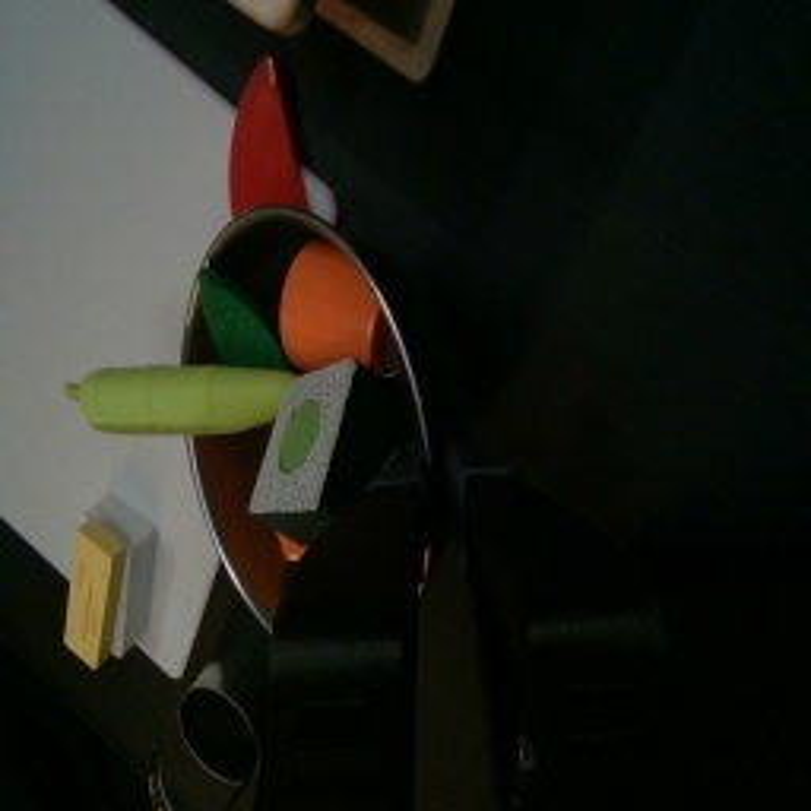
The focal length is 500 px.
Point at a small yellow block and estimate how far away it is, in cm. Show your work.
Pixel: (99, 555)
Opposite edges: (72, 592), (119, 599)
Span in pixels = √((119 - 72)² + (599 - 592)²) = 48 px
Real span ≈ 2.6 cm
Depth = focal length · real span / span in pixels = 500 · 2.6 / 48 = 27.1 cm
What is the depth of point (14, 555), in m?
0.32
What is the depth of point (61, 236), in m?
0.24
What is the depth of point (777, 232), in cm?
15.0
